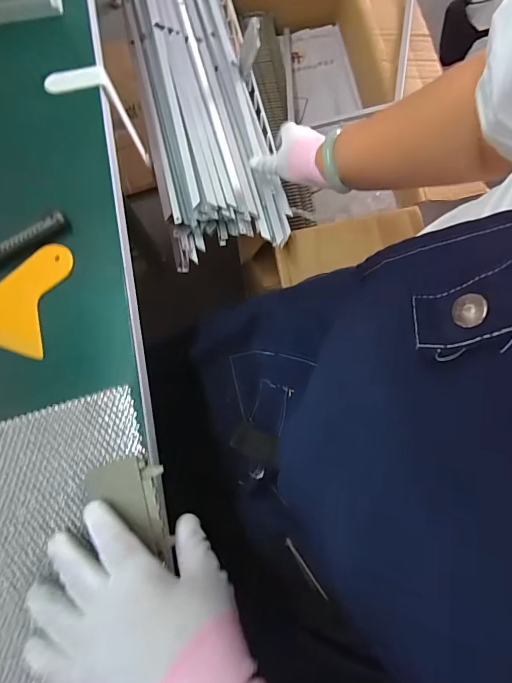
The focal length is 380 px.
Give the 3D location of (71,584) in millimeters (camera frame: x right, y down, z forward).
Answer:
(-120, 160, 275)

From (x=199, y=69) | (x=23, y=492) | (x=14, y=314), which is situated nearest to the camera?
(x=23, y=492)

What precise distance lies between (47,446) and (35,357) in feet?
0.255

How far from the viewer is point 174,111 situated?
559 mm

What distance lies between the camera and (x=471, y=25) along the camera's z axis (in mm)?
998

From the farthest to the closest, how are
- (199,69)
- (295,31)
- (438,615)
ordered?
(295,31)
(199,69)
(438,615)

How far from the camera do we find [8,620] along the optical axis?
0.298m

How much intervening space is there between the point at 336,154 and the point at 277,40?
1.981 feet

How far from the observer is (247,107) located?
1.950 feet

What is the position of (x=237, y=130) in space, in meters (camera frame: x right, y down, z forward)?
(-0.024, -0.328, 0.575)

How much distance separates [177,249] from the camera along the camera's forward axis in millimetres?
554

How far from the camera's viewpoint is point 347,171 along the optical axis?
1.344ft

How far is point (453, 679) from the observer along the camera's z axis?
170mm

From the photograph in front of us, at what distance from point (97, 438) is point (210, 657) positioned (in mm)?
174

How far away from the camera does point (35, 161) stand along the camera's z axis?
525mm

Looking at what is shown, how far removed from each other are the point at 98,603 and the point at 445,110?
0.470 metres

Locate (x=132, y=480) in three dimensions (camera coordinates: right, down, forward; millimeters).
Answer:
(-95, 108, 319)

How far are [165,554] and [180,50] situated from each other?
0.690 meters

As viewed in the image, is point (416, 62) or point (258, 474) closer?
point (258, 474)

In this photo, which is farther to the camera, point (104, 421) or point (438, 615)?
point (104, 421)

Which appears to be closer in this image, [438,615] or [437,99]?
[438,615]

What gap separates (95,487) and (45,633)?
0.089 m

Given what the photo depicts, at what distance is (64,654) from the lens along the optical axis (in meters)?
0.265
